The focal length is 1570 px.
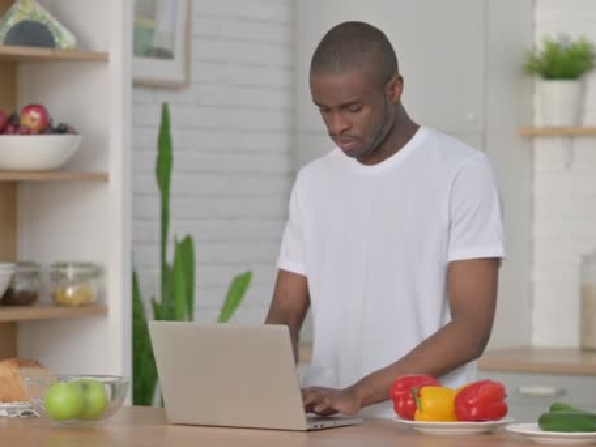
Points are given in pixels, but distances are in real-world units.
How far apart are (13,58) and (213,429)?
2076mm

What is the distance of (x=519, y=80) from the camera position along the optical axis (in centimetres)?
570

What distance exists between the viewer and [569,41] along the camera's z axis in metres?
5.73

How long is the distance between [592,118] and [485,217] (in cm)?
260

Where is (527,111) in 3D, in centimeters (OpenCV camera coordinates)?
(84, -41, 575)

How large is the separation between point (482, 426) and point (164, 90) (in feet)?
9.41

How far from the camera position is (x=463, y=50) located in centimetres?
553

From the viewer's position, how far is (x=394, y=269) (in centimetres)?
335

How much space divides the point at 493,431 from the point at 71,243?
7.43 ft

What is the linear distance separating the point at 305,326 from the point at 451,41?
3.95 ft

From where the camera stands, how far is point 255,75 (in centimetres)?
573

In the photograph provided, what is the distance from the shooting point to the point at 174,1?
5374 mm

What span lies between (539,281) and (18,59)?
215cm

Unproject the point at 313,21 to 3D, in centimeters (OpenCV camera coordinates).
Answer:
(6, -74, 577)

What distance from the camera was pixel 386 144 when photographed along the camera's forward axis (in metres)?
3.36

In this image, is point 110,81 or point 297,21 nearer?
point 110,81

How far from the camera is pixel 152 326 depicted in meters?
2.93

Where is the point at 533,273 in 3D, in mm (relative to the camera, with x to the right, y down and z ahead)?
(876, 187, 5808)

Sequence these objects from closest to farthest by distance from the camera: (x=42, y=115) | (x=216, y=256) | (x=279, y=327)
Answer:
1. (x=279, y=327)
2. (x=42, y=115)
3. (x=216, y=256)

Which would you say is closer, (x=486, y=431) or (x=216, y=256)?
(x=486, y=431)

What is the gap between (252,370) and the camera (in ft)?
9.33

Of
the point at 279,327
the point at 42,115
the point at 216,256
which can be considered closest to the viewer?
the point at 279,327

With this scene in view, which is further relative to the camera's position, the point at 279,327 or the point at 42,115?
the point at 42,115
